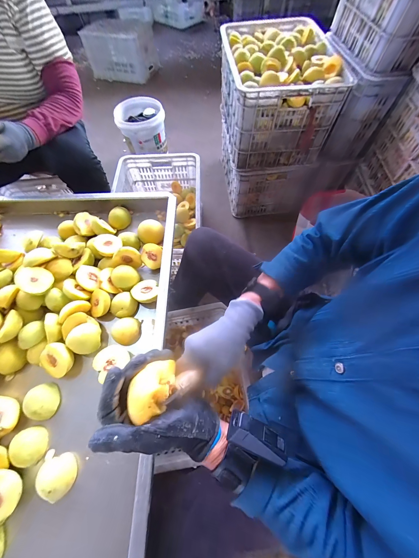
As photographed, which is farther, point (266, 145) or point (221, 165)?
point (221, 165)

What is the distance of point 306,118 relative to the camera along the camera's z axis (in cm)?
71.6

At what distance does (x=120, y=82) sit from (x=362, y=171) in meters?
2.282

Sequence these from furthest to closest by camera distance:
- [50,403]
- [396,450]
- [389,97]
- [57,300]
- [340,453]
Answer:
[389,97] → [57,300] → [50,403] → [340,453] → [396,450]

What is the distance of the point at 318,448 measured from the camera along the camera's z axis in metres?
0.248

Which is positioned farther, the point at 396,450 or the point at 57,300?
the point at 57,300

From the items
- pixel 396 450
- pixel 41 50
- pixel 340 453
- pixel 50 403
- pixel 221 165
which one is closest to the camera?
pixel 396 450

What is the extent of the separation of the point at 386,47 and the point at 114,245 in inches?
36.29

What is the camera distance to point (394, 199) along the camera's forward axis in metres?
0.244

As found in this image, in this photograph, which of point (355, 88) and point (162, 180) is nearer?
point (355, 88)

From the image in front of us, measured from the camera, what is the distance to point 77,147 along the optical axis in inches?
27.25

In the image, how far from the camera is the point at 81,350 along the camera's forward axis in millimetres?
426

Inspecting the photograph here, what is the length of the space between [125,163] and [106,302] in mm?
786

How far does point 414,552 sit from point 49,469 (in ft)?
1.586

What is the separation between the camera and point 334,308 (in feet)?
0.941

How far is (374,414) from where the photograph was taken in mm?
201

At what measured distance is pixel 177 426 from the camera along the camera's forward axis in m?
0.236

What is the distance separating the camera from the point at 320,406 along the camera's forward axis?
0.259m

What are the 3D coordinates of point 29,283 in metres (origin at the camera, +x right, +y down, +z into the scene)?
(-0.375, 0.008, 0.431)

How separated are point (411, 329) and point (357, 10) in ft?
3.324

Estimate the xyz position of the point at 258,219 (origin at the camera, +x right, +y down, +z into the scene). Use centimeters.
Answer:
(25.6, -31.3, 111.5)

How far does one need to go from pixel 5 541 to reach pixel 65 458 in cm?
12.7

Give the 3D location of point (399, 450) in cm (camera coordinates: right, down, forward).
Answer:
(15.5, 14.0, 17.6)
